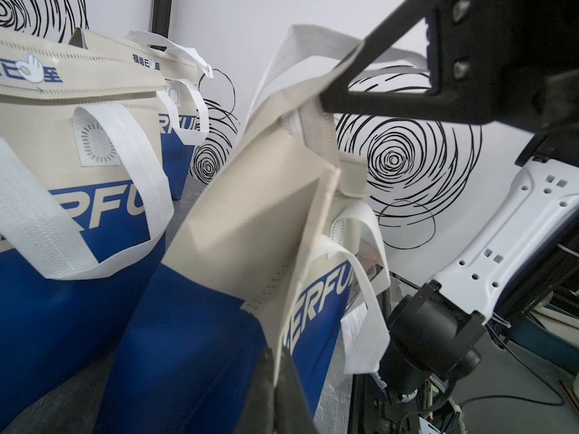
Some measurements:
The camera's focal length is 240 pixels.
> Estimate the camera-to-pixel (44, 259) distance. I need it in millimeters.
Approximately 120 mm.
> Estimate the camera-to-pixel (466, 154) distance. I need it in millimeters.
Approximately 521 mm.
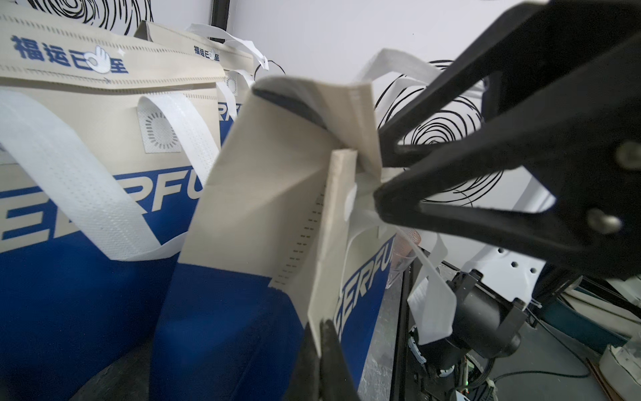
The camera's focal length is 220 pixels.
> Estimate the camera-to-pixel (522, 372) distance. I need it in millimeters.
Approximately 387 mm.
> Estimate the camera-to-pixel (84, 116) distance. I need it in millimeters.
Approximately 140 mm.
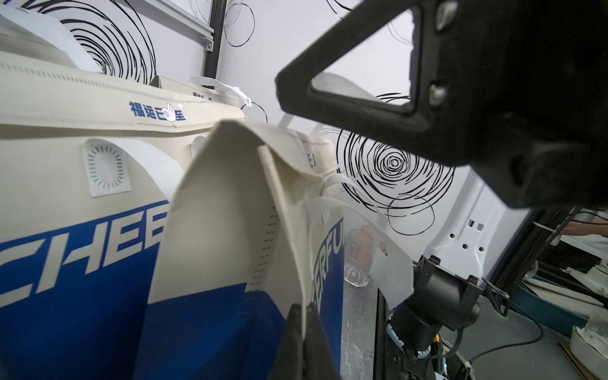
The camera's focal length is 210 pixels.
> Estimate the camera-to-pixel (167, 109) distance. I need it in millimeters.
Approximately 186 mm.
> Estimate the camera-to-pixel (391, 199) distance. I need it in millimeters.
Approximately 623 mm.
